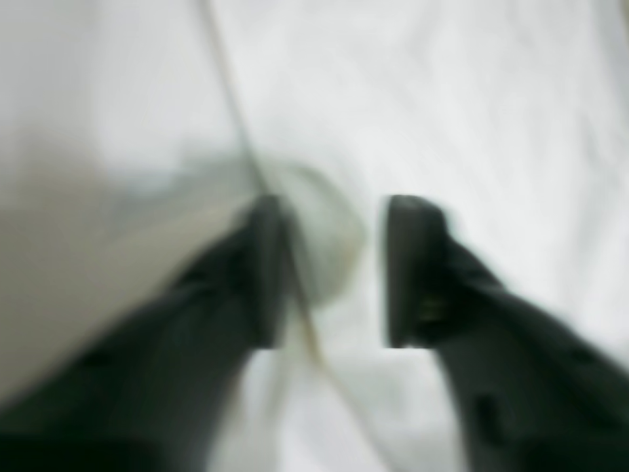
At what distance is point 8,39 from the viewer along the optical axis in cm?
12.7

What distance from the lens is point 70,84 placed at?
127 millimetres

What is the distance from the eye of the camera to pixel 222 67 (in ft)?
0.457

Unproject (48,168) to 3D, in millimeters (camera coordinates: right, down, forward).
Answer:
(-84, -21, 119)

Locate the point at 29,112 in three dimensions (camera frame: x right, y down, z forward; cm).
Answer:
(-9.2, -4.0, 12.3)

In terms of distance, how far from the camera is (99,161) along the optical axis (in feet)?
0.402

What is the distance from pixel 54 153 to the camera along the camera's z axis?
121mm

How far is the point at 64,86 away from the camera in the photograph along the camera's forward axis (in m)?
0.127

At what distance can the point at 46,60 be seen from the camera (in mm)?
128

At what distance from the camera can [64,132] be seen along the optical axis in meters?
0.123

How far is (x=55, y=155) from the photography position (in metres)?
0.121

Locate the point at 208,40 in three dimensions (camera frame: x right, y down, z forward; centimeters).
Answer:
(-4.0, -7.5, 14.0)
